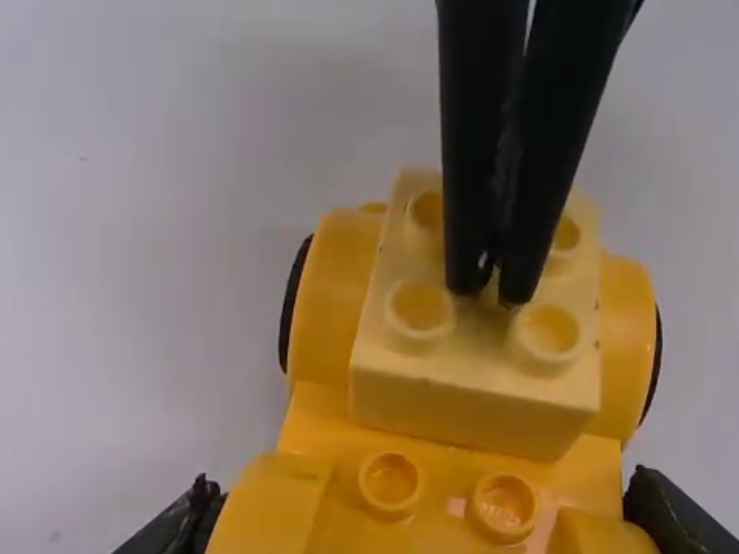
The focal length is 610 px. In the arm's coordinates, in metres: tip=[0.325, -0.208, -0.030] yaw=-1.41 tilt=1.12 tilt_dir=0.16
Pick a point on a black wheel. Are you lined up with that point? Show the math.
Black wheel: pixel (288, 323)
Going straight down, the gripper lands at: (399, 515)
Error right in the image: about -0.019 m
Error up in the image: about 0.028 m
Image right, in the arm's axes = (cos(yaw), sin(yaw)) = (cos(-1.41), sin(-1.41)) = (0.160, -0.987)
Image up, in the arm's axes = (-sin(yaw), cos(yaw)) = (0.987, 0.160)
Move = error right * image right + error up * image up = -0.019 * (0.160, -0.987) + 0.028 * (0.987, 0.160) = (0.025, 0.023) m
Target = tip + move = (0.325, -0.208) + (0.025, 0.023) = (0.350, -0.185) m
Distance to move = sqrt(0.025^2 + 0.023^2) = 0.034 m
Lined up (within 0.02 m)? 0.034 >= 0.02, so no
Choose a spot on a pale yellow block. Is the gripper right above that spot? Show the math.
Pale yellow block: pixel (475, 398)
Going straight down, the gripper lands at: (399, 515)
Error right in the image: about 0.010 m
Error up in the image: about 0.008 m
Image right, in the arm's axes = (cos(yaw), sin(yaw)) = (cos(-1.41), sin(-1.41)) = (0.160, -0.987)
Image up, in the arm's axes = (-sin(yaw), cos(yaw)) = (0.987, 0.160)
Move = error right * image right + error up * image up = 0.010 * (0.160, -0.987) + 0.008 * (0.987, 0.160) = (0.009, -0.009) m
Target = tip + move = (0.325, -0.208) + (0.009, -0.009) = (0.334, -0.217) m
Distance to move = sqrt(0.009^2 + (-0.009)^2) = 0.013 m
Lined up (within 0.02 m)? 0.013 < 0.02, so yes
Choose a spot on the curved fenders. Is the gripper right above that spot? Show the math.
Curved fenders: pixel (260, 546)
Going straight down, the gripper lands at: (399, 515)
Error right in the image: about -0.016 m
Error up in the image: about -0.011 m
Image right, in the arm's axes = (cos(yaw), sin(yaw)) = (cos(-1.41), sin(-1.41)) = (0.160, -0.987)
Image up, in the arm's axes = (-sin(yaw), cos(yaw)) = (0.987, 0.160)
Move = error right * image right + error up * image up = -0.016 * (0.160, -0.987) + (-0.011) * (0.987, 0.160) = (-0.013, 0.014) m
Target = tip + move = (0.325, -0.208) + (-0.013, 0.014) = (0.312, -0.194) m
Distance to move = sqrt((-0.013)^2 + 0.014^2) = 0.019 m
Lined up (within 0.02 m)? 0.019 < 0.02, so yes
